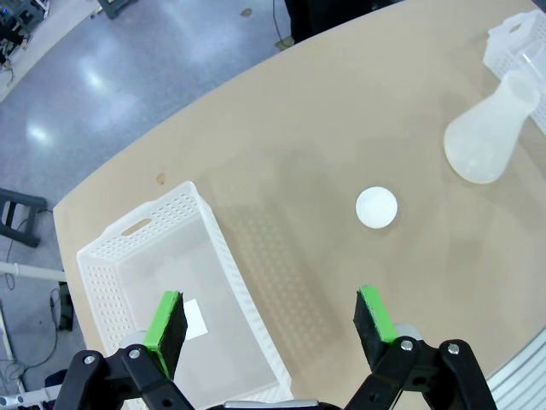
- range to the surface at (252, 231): 41.6 cm
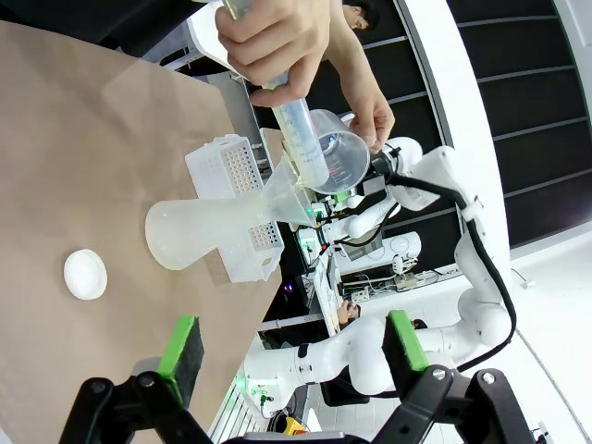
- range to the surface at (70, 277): 27.7 cm
